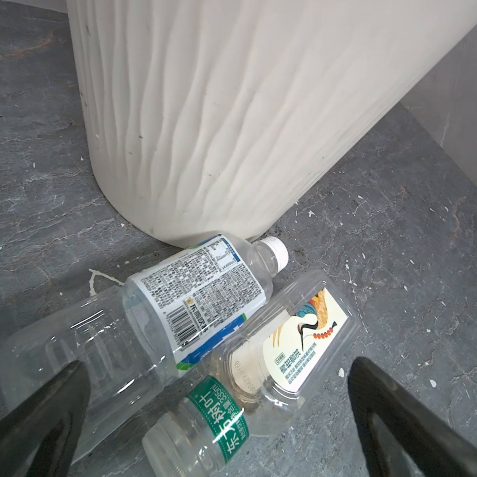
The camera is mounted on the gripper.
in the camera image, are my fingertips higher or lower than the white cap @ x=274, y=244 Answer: lower
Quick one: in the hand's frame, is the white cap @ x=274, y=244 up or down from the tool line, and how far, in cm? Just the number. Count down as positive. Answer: 2.7
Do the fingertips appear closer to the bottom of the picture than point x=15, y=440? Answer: no
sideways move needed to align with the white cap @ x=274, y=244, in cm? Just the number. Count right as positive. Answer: 4.9
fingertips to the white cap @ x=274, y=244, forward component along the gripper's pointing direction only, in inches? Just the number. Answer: 5.3
